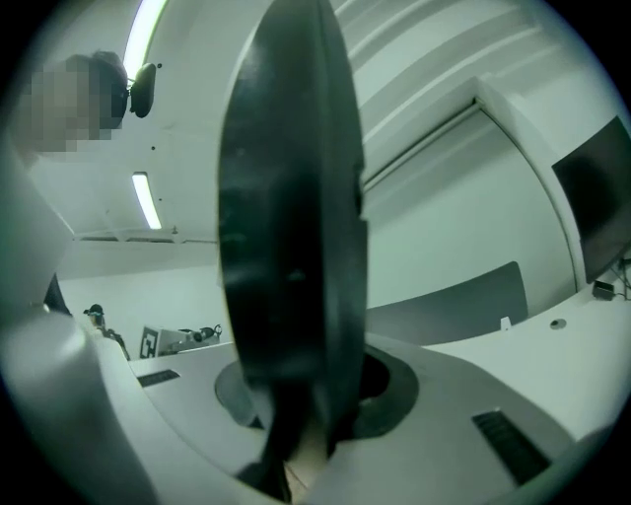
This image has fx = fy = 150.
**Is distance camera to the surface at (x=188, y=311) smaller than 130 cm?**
no

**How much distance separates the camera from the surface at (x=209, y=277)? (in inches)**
131.1 in

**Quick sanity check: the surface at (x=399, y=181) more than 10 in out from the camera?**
yes

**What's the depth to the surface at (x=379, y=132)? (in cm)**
67.4 cm

